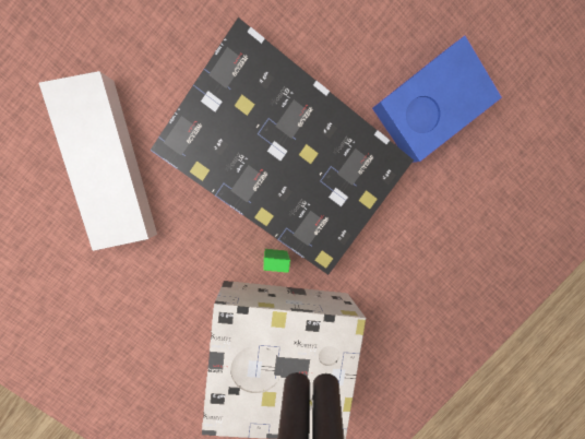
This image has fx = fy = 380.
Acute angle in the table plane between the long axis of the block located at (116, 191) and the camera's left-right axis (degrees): 78 degrees
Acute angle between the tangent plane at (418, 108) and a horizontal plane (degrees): 0 degrees
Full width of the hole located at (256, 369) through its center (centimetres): 4.4cm
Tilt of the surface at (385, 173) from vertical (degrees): 90 degrees
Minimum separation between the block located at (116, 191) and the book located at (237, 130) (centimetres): 2.3cm
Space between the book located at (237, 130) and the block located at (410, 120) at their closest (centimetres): 0.5cm
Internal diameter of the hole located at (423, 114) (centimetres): 3.3cm
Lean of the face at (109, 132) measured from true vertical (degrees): 90 degrees
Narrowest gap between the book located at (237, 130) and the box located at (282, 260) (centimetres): 0.7cm
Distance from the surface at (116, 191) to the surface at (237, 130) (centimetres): 12.0cm
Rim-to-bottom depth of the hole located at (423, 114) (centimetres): 0.5cm
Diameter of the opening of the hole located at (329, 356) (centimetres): 1.9cm
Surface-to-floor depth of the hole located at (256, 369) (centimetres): 0.3cm
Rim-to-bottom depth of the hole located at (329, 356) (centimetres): 0.4cm
